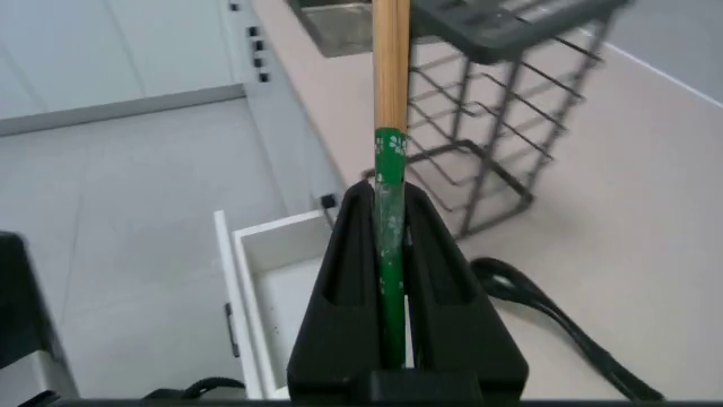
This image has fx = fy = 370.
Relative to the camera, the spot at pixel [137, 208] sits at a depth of 4.5 feet.
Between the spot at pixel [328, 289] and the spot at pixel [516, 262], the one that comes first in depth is the spot at pixel [328, 289].
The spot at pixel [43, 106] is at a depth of 5.1 feet.
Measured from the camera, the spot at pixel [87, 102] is 5.2 feet away.
